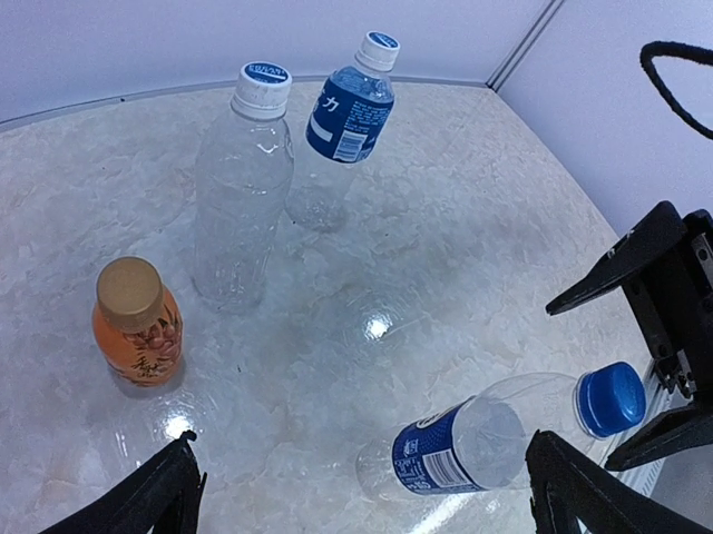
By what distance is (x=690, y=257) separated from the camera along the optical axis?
140 mm

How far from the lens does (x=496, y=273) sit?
503 millimetres

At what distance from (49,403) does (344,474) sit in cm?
24.8

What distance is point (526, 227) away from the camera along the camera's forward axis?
1.956 ft

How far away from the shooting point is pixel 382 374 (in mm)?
360

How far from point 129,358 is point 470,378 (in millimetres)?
325

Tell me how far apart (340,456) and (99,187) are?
1.154 ft

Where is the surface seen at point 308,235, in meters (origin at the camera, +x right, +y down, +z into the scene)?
(-0.053, -0.034, 0.415)

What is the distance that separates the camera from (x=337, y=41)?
58.1 centimetres

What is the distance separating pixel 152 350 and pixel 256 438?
118 mm

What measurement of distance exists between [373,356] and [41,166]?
1.350ft

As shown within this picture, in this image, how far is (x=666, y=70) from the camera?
1.961 ft

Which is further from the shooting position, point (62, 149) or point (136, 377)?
point (62, 149)

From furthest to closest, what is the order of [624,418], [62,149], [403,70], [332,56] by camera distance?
1. [403,70]
2. [332,56]
3. [62,149]
4. [624,418]

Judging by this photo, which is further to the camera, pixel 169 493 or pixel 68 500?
pixel 68 500

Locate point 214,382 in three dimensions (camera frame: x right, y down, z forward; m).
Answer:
(-0.117, 0.093, 0.297)

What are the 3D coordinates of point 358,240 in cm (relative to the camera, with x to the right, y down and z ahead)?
(0.0, -3.0, 43.9)

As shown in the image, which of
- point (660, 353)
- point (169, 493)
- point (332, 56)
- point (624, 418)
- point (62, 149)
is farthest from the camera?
point (332, 56)

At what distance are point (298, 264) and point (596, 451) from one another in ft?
1.447

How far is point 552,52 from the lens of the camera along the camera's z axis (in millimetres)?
804

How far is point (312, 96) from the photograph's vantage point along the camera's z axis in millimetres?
559

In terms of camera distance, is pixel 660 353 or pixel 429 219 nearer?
pixel 660 353

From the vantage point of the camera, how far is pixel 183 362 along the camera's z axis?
295 millimetres
